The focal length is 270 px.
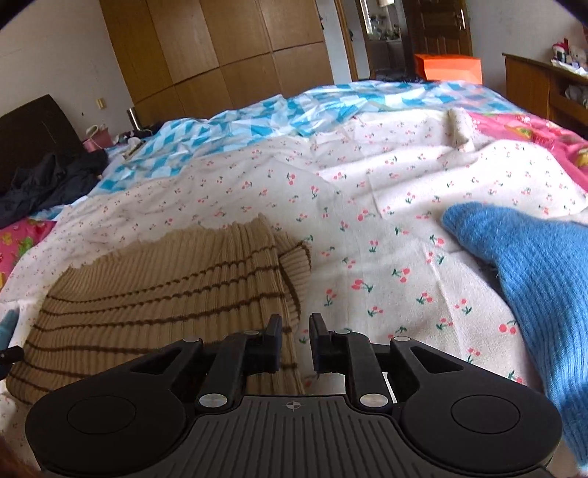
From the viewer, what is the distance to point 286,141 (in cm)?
52.3

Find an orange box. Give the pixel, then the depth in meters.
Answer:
(448,66), 0.726 meters

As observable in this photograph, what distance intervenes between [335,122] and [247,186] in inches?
11.47

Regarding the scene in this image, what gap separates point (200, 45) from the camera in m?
1.596

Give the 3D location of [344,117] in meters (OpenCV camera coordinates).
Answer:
(0.107, -0.293, 0.533)

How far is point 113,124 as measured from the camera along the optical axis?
1583 millimetres

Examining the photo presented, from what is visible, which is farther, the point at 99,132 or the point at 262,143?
the point at 99,132

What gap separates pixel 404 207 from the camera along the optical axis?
282 mm

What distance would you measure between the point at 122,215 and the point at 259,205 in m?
0.343

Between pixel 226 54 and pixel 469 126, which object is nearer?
pixel 469 126

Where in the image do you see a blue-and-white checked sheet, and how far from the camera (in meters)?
(257, 121), 0.673 meters

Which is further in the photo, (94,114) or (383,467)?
(94,114)

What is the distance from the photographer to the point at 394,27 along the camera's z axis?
12.075 feet

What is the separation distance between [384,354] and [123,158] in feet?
4.037

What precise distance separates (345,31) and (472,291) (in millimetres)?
2836

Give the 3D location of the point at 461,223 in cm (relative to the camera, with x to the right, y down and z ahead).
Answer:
(13.8, -2.5, 19.7)

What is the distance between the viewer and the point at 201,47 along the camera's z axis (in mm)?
1609

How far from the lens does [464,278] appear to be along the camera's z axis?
0.179 metres

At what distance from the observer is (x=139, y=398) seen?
2.03 inches
